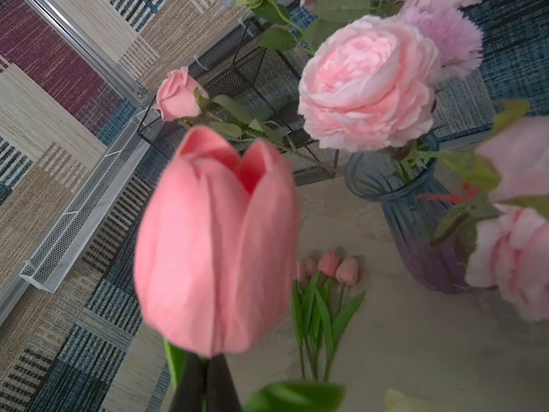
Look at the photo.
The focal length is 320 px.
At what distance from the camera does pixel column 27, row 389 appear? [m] The camera is 0.538 m from pixel column 27, row 389.
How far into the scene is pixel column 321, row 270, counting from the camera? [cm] About 61.7 cm.
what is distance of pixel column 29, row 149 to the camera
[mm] 580 mm, roughly.
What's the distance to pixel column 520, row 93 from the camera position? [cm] I'd estimate 60.1 cm.
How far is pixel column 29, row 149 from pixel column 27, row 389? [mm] I'd say 449 mm.
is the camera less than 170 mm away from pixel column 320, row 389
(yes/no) yes
